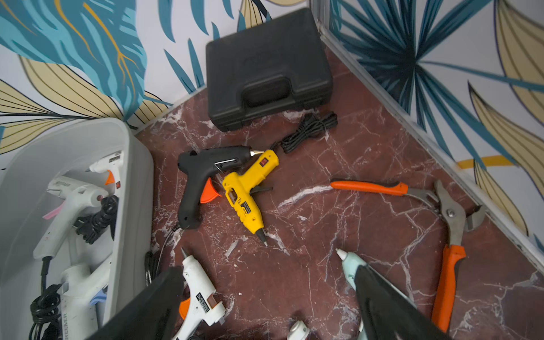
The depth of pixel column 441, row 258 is 27 cm.
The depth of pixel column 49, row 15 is 29 cm.
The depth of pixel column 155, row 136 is 46 cm.
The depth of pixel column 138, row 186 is 35 cm.
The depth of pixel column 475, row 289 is 25 cm.
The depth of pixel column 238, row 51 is 38 cm.
